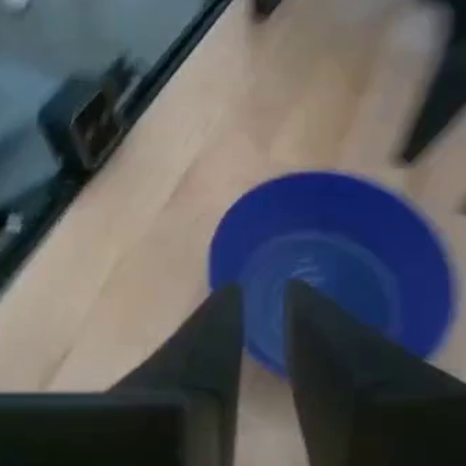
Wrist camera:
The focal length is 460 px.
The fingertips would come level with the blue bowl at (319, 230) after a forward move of 16.5 cm.
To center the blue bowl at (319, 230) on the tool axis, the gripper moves 5.0 cm right and 4.7 cm down.
